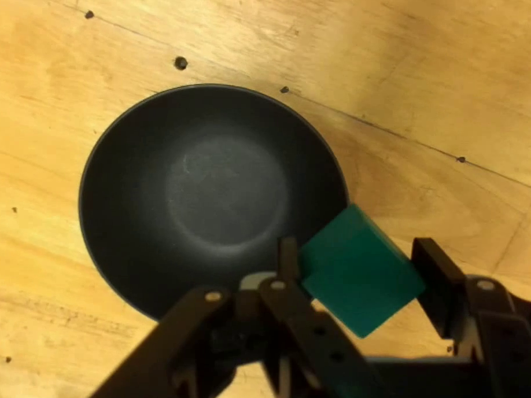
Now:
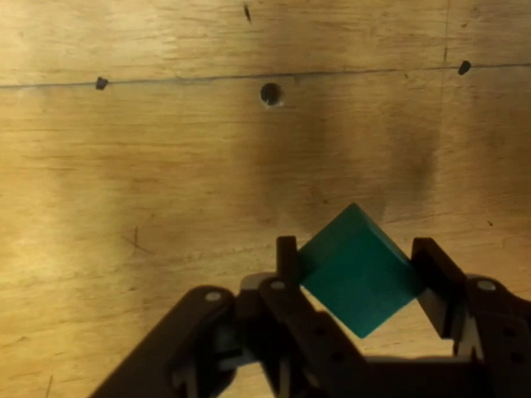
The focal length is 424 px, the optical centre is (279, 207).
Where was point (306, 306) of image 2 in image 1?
on the gripper
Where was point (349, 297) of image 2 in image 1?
moved
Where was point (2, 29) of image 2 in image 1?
out of view
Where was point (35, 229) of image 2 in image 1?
out of view
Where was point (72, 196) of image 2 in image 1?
out of view
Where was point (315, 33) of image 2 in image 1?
out of view
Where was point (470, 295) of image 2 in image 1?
on the gripper
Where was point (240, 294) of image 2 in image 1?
on the gripper
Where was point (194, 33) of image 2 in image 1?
out of view
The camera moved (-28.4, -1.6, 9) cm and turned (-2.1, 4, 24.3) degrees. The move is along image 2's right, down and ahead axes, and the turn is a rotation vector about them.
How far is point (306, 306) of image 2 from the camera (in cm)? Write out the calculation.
In image 1: it moves with the camera, so can't triangulate
Depth by eye ≈ 11.3 cm
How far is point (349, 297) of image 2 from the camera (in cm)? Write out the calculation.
In image 1: it moved, so can't triangulate
Depth by eye ≈ 14.8 cm
